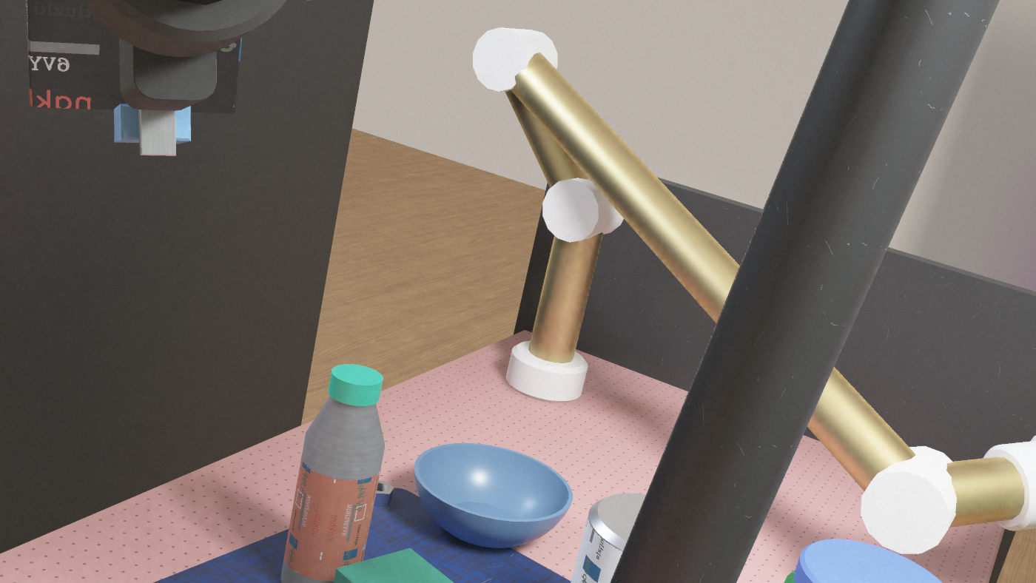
1. Compare the depth of the bottle at pixel (337, 479) and the bowl at pixel (490, 493); which is closer to the camera? Answer in JSON.
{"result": "bottle"}
2. What distance is there between the bowl at pixel (490, 493) and the bottle at pixel (337, 479), in cm? Answer in JSON.
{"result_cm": 21}
3. What's the camera's distance to the surface at (683, 510), in cm? Answer in JSON.
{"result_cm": 46}
4. For this image, determine the depth of the surface at (537, 46). Answer in cm. Answer in JSON.
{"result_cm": 105}
5. For this image, determine the depth of the surface at (500, 247). Answer in cm. Answer in JSON.
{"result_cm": 441}
6. Would the surface at (240, 518) be farther from the viewpoint than the surface at (624, 203)? Answer in JSON.
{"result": false}
